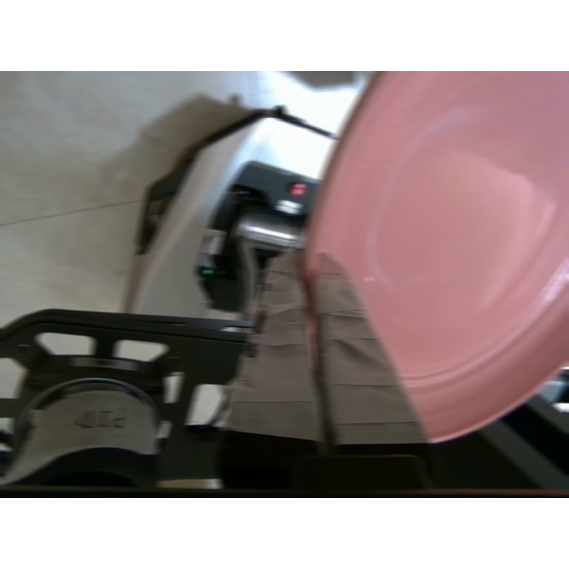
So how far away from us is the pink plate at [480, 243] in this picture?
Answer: 16.5 centimetres.
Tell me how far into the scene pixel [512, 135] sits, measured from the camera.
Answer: 14.7 centimetres.
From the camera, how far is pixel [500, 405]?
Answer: 18.1 centimetres.
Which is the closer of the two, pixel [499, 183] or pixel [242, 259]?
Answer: Pixel [499, 183].
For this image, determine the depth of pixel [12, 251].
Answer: 97.1 centimetres.
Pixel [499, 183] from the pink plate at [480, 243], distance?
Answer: 2.5 centimetres.
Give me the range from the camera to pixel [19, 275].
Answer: 100.8 centimetres.
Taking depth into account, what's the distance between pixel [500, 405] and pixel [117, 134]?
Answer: 96.5 centimetres.
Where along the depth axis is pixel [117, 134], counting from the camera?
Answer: 89.8 centimetres.
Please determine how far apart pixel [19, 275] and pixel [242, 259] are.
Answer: 62.7 centimetres.
